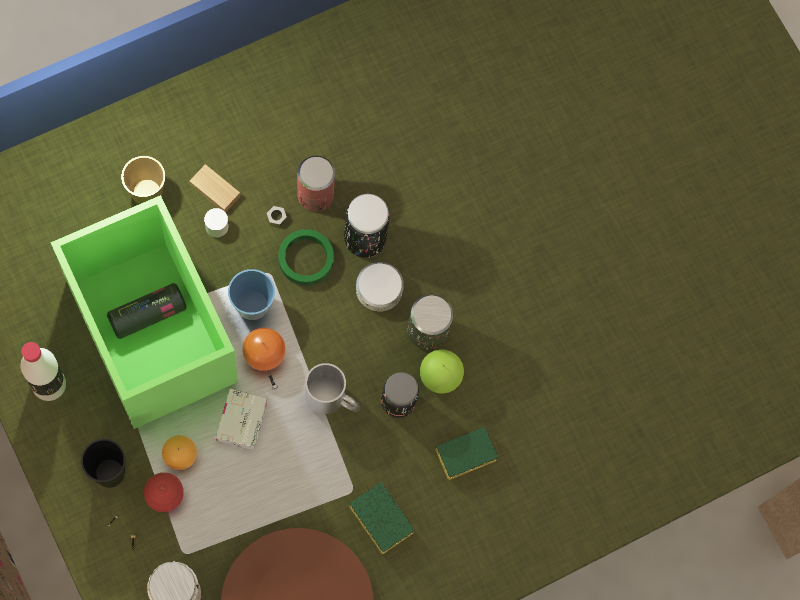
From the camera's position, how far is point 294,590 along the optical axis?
306.7cm

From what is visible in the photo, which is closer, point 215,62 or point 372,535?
point 372,535

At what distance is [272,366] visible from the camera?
3135 mm

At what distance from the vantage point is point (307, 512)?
3.110 m

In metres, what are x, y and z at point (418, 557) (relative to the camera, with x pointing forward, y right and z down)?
(3.099, 0.032, 0.447)

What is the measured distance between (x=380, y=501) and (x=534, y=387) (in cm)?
35.2

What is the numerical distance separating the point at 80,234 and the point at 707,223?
1148 mm

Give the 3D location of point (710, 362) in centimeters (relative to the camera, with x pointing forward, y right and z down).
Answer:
(323.0, 56.2, 11.3)

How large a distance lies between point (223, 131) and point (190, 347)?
1.368ft

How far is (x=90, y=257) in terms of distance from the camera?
10.206 feet

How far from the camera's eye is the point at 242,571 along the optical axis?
10.040 feet

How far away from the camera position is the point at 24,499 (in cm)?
402.0

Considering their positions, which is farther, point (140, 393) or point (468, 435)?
point (468, 435)

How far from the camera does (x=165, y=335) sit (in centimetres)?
318.1

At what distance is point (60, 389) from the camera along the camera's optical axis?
311.3cm

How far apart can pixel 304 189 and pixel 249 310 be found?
23.9 centimetres

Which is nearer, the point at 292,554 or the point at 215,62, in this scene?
the point at 292,554

